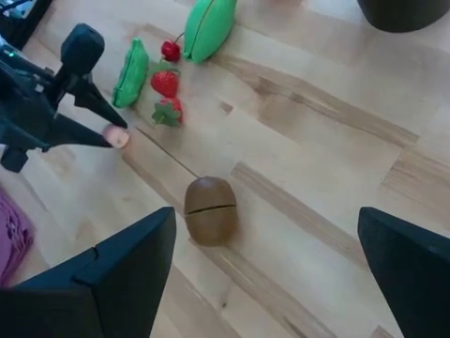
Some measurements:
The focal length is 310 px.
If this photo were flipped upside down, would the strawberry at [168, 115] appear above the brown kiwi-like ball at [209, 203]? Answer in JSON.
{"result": "no"}
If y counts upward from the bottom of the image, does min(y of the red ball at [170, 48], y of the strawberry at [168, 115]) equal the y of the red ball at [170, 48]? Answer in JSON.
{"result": "no"}
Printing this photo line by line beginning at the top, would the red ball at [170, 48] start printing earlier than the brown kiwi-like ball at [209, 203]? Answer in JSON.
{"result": "yes"}
